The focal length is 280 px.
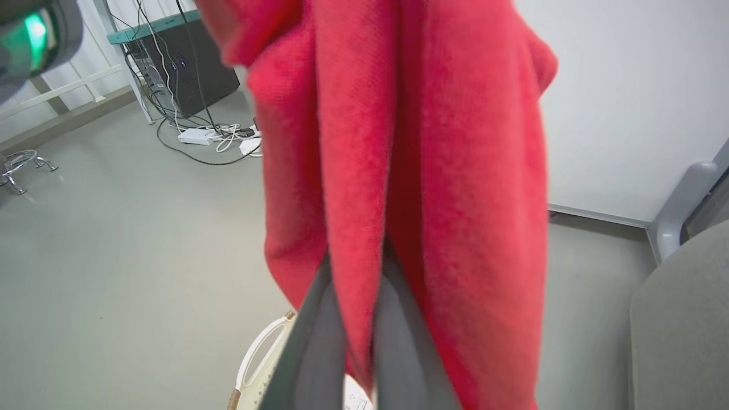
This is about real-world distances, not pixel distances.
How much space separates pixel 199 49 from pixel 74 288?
1.49 m

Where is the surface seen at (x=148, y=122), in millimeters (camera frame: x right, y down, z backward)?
(-1365, -521, -1744)

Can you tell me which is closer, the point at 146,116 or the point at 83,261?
the point at 83,261

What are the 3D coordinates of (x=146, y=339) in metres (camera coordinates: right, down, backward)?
(-0.507, 0.320, -0.633)

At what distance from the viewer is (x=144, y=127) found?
1.69 m

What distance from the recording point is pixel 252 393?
401 mm

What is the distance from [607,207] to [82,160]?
2.29m

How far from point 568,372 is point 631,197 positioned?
380 mm

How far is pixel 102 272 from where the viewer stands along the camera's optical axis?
82.1 cm

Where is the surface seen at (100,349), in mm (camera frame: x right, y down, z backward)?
(-623, 351, -629)

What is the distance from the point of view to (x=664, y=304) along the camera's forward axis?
321 millimetres

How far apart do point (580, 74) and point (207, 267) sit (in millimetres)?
953

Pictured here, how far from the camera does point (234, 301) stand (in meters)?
0.67

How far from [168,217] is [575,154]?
1.20m

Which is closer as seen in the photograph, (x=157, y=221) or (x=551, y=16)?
(x=551, y=16)

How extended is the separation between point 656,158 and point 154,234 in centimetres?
132.4

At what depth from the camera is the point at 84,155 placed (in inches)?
60.04

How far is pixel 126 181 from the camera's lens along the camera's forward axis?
1.21 meters

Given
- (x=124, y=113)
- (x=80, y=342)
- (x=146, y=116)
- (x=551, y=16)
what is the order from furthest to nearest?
(x=124, y=113)
(x=146, y=116)
(x=80, y=342)
(x=551, y=16)

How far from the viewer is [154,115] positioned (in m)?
1.76

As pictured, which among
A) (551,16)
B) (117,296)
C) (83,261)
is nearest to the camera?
(551,16)

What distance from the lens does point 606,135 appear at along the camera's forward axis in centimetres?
50.6

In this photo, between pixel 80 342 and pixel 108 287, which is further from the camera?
pixel 108 287
